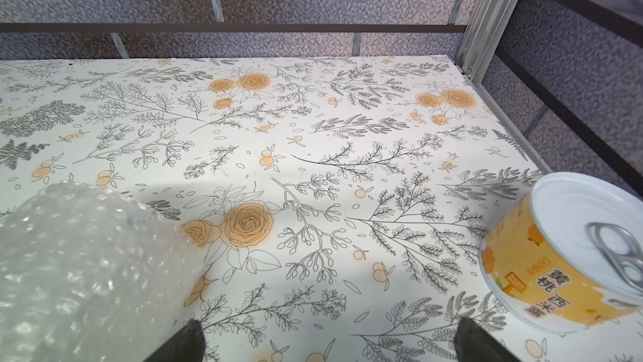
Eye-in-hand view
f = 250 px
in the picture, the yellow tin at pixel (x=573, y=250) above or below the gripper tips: above
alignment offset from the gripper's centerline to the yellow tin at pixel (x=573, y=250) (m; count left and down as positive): [-0.128, -0.002]
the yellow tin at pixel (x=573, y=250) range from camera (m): 0.132
